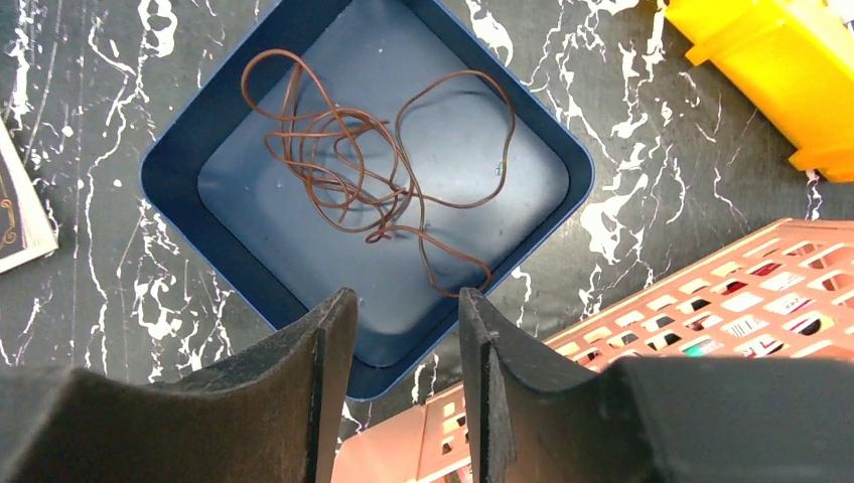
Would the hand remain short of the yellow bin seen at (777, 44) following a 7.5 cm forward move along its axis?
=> Yes.
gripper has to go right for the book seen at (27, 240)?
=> No.
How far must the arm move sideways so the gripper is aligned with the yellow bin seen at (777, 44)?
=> Right 17.8 cm.
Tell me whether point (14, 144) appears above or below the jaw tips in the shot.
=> Above.
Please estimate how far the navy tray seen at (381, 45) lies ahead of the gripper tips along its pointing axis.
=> 19.0 cm.
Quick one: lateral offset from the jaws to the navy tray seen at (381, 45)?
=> Left 1.9 cm.
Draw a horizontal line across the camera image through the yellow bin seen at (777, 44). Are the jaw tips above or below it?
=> Below.
